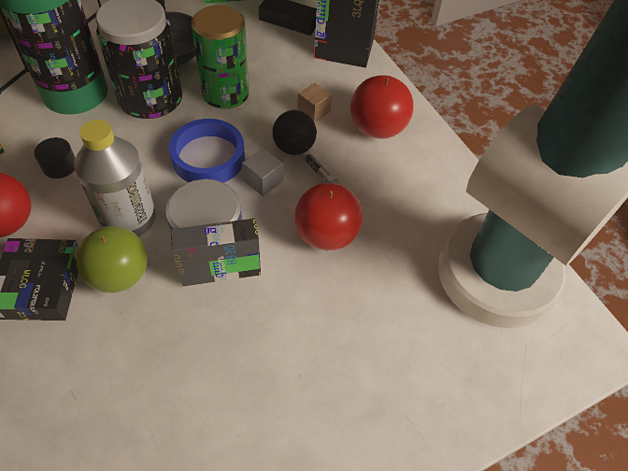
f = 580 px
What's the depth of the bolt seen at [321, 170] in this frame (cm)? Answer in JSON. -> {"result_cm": 72.9}
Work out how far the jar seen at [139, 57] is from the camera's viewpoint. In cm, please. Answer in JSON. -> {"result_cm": 69.5}
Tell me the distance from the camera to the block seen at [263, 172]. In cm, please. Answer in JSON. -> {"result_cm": 69.6}
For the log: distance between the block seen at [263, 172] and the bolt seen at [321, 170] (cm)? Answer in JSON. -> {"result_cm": 7.7}
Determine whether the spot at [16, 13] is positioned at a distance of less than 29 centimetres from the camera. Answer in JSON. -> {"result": false}
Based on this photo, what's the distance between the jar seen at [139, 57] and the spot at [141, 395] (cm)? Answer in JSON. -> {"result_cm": 39.2}
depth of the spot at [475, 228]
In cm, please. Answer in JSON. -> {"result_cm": 66.5}
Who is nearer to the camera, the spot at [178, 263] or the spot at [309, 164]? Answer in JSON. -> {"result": "spot at [178, 263]"}
